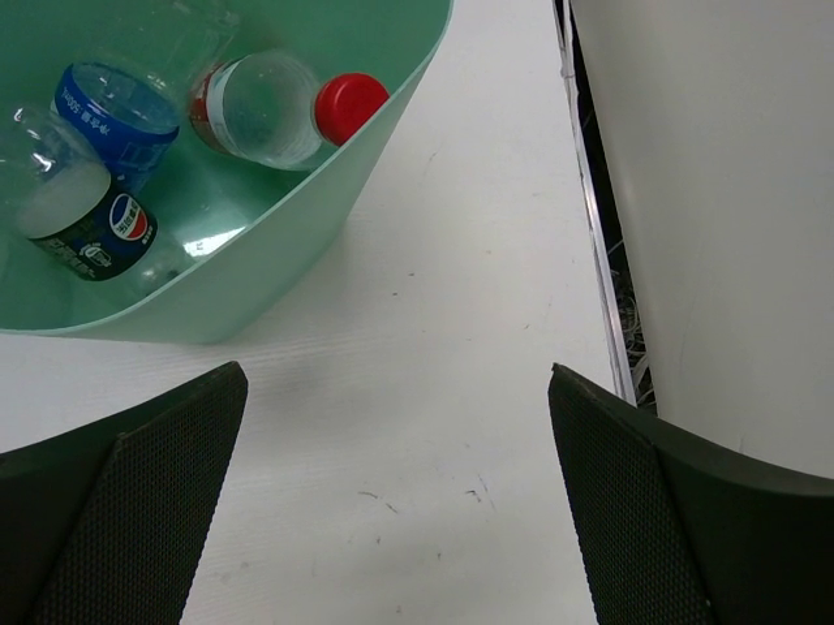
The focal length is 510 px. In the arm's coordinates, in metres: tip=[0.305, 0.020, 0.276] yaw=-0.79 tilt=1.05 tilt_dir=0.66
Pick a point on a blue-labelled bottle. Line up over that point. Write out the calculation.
Blue-labelled bottle: at (119, 107)
Spot straight below the gripper: (337, 388)
Error right in the image: about -0.134 m
Error up in the image: about 0.149 m
Image right, in the arm's axes = (cos(yaw), sin(yaw)) = (cos(-0.79), sin(-0.79)) = (0.704, -0.710)
Image up, in the arm's axes = (-sin(yaw), cos(yaw)) = (0.710, 0.704)
Move = error right * image right + error up * image up = -0.134 * (0.704, -0.710) + 0.149 * (0.710, 0.704) = (0.011, 0.200) m
Goal = tip + move = (0.305, 0.020) + (0.011, 0.200) = (0.316, 0.220) m
Length of the move = sqrt(0.011^2 + 0.200^2) = 0.200 m
Lined up already (within 0.02 m)? 0.200 >= 0.02, so no
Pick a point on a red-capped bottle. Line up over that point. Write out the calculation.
Red-capped bottle: at (280, 110)
Spot straight below the gripper: (337, 388)
Error right in the image: about -0.045 m
Error up in the image: about 0.143 m
Image right, in the arm's axes = (cos(yaw), sin(yaw)) = (cos(-0.79), sin(-0.79)) = (0.704, -0.710)
Image up, in the arm's axes = (-sin(yaw), cos(yaw)) = (0.710, 0.704)
Move = error right * image right + error up * image up = -0.045 * (0.704, -0.710) + 0.143 * (0.710, 0.704) = (0.070, 0.133) m
Goal = tip + move = (0.305, 0.020) + (0.070, 0.133) = (0.375, 0.153) m
Length of the move = sqrt(0.070^2 + 0.133^2) = 0.150 m
Lined up already (within 0.02 m)? 0.150 >= 0.02, so no
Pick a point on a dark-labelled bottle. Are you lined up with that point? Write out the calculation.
Dark-labelled bottle: at (78, 222)
Spot straight below the gripper: (337, 388)
Error right in the image: about -0.145 m
Error up in the image: about 0.081 m
Image right, in the arm's axes = (cos(yaw), sin(yaw)) = (cos(-0.79), sin(-0.79)) = (0.704, -0.710)
Image up, in the arm's axes = (-sin(yaw), cos(yaw)) = (0.710, 0.704)
Move = error right * image right + error up * image up = -0.145 * (0.704, -0.710) + 0.081 * (0.710, 0.704) = (-0.045, 0.160) m
Goal = tip + move = (0.305, 0.020) + (-0.045, 0.160) = (0.260, 0.180) m
Length of the move = sqrt((-0.045)^2 + 0.160^2) = 0.166 m
Lined up (within 0.02 m)? 0.166 >= 0.02, so no
